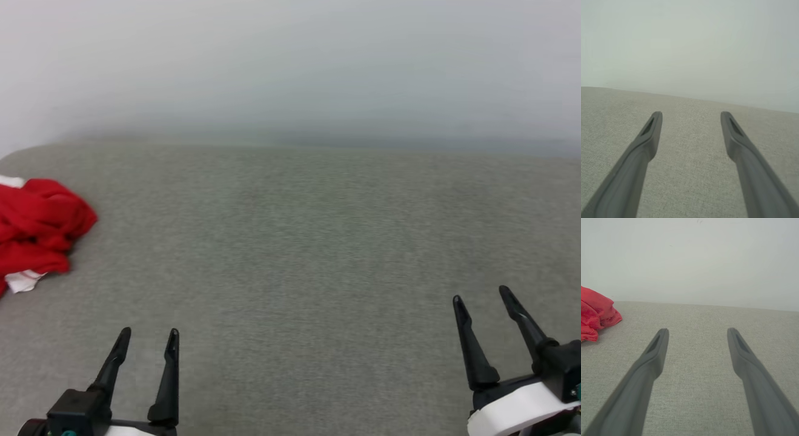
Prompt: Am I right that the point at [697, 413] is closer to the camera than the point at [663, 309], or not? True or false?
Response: True

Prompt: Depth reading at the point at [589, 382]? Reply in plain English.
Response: Depth: 22.4cm.

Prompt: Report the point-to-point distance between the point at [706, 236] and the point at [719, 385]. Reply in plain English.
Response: 54.0cm or so.

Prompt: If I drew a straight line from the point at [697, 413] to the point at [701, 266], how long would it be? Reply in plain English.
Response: The distance is about 54.7cm.

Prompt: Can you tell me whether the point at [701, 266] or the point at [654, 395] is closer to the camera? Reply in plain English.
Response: Pretty sure it's the point at [654, 395].

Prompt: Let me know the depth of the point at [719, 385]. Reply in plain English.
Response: 22.2cm.

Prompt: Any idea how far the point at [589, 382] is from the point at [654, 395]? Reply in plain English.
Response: Approximately 9.9cm.

